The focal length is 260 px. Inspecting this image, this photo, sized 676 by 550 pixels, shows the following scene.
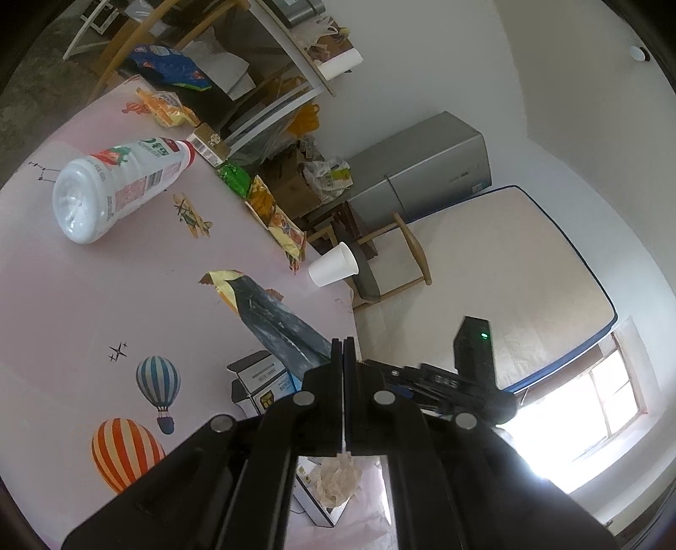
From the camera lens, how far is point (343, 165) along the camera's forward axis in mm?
2080

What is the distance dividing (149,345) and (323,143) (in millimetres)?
2306

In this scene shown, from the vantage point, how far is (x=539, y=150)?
2100 millimetres

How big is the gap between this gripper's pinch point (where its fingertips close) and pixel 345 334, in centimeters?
43.2

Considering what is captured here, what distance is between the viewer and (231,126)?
4.536ft

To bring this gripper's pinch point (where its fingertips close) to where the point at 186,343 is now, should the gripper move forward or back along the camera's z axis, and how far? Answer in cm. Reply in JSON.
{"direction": "forward", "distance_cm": 7.6}

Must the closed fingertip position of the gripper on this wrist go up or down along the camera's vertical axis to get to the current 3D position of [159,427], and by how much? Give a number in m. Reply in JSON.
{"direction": "down", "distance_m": 0.073}

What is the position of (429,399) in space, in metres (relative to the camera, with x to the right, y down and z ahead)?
(0.090, 0.113, 0.228)

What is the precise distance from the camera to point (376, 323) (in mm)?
1681

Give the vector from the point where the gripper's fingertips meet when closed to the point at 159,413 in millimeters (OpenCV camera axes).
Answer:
(-138, 65, 17)

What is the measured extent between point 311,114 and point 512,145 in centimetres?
229.8

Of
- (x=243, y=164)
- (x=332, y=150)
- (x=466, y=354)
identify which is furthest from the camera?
(x=332, y=150)

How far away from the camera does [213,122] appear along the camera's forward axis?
54.3cm

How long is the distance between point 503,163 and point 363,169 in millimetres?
1651

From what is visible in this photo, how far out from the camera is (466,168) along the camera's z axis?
70.09 inches

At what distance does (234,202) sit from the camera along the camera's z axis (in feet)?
1.26

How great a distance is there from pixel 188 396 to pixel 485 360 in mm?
277

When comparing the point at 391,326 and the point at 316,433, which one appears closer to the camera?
the point at 316,433

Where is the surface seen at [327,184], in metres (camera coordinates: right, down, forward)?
(-0.074, -0.727, 1.787)

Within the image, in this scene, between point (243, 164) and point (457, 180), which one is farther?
point (457, 180)

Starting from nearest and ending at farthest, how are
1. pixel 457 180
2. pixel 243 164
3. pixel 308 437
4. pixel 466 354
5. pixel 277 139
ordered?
pixel 308 437
pixel 466 354
pixel 243 164
pixel 277 139
pixel 457 180

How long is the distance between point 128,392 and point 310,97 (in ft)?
3.36

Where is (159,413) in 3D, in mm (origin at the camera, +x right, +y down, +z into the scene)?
(-138, 99, 148)

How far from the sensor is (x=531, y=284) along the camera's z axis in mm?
1340

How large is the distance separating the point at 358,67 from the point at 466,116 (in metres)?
1.15

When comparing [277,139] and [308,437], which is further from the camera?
[277,139]

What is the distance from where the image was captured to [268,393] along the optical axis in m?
0.24
